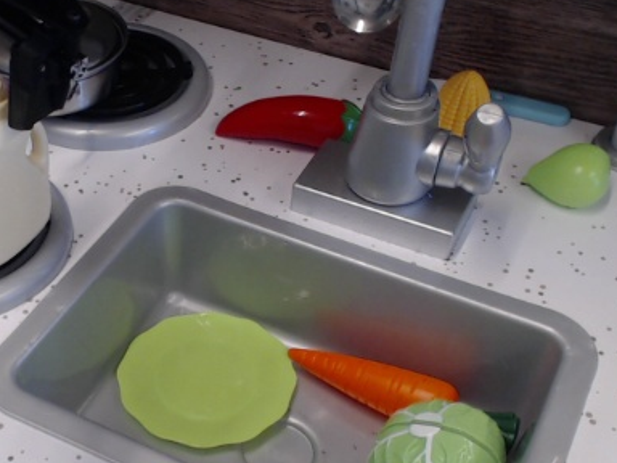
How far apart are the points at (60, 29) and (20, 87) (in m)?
0.04
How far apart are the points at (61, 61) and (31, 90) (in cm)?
2.0
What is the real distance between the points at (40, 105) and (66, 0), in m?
0.06
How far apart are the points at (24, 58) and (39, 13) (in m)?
0.02
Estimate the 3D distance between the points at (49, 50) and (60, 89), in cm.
4.2
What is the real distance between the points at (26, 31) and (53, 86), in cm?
3.4
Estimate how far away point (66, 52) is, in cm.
39.7
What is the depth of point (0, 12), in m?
0.41
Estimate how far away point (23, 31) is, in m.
0.41
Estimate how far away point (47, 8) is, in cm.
38.9
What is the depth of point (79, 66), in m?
0.40
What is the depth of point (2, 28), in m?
0.41
